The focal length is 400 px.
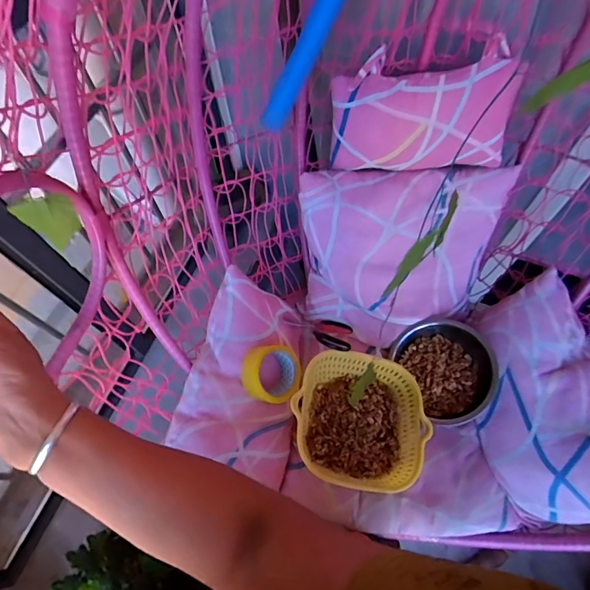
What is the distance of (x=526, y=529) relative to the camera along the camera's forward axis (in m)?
0.703

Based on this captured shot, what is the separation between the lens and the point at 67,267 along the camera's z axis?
0.781 meters

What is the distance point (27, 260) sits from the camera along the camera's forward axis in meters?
0.703

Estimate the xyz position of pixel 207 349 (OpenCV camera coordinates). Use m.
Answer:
(-0.168, 0.104, 0.769)

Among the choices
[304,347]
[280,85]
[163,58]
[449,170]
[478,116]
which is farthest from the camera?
[304,347]

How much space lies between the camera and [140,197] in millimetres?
605

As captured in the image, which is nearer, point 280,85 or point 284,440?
point 280,85

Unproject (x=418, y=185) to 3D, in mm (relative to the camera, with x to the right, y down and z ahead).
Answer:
(242, -215, 785)

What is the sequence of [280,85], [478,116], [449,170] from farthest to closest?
[449,170] > [478,116] > [280,85]

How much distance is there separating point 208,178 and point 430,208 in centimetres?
43.2

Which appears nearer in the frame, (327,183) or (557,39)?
(557,39)

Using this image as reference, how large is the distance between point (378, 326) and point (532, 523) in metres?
0.437

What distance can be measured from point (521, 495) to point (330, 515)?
33.4cm

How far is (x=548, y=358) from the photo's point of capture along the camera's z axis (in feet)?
2.350

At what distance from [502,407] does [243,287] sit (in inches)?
21.25

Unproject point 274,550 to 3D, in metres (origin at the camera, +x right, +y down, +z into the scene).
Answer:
(-0.014, 0.180, 0.284)

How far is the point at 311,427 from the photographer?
777 millimetres

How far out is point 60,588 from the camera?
74.3cm

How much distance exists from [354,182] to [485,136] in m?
0.243

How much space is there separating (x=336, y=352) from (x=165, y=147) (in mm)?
476

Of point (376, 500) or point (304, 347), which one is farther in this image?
point (304, 347)

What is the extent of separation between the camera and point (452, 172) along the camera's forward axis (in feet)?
2.508

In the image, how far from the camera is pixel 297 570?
0.872ft
